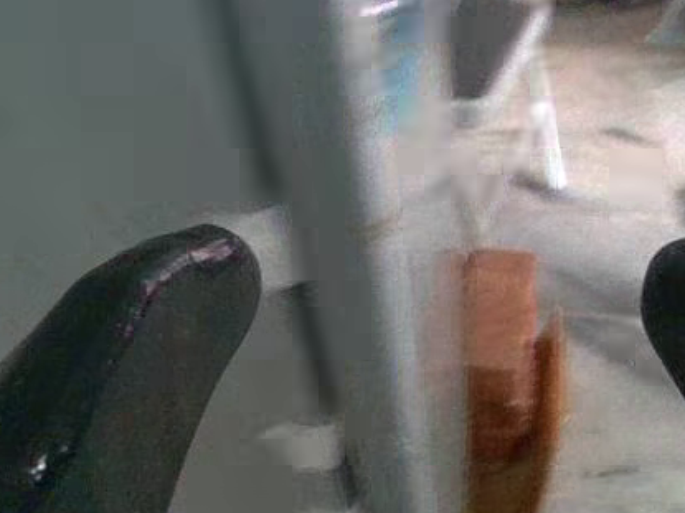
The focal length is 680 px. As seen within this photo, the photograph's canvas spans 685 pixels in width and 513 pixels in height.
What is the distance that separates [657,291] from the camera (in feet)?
0.314

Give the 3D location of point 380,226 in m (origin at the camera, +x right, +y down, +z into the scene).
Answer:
(0.014, -0.011, 0.244)

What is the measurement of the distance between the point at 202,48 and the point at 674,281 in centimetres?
15.2

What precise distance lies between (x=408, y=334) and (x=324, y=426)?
2.49 inches

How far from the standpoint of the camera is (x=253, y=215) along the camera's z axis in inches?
9.34

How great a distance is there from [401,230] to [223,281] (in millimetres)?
182

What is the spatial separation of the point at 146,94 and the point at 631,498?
0.834 meters

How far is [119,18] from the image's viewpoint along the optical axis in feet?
0.633

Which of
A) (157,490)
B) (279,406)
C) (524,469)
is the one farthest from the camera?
(524,469)

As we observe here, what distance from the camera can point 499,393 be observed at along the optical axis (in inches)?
31.25

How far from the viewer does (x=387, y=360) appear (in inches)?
11.44

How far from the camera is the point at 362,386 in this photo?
0.984 ft

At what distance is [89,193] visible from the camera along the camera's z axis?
0.793 feet

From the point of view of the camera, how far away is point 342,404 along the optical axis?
0.309 metres

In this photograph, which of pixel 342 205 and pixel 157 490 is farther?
pixel 342 205

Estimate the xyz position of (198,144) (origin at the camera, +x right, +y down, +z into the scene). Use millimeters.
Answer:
(-46, -36, 219)

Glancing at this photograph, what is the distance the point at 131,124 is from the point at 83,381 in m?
0.168

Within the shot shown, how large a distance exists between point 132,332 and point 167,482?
2.2 cm

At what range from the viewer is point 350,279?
0.256 m

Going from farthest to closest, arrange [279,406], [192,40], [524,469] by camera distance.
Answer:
[524,469] > [279,406] > [192,40]

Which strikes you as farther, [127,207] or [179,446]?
[127,207]

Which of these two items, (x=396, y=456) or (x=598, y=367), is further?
(x=598, y=367)

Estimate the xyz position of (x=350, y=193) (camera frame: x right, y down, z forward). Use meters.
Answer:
(0.003, -0.022, 0.231)
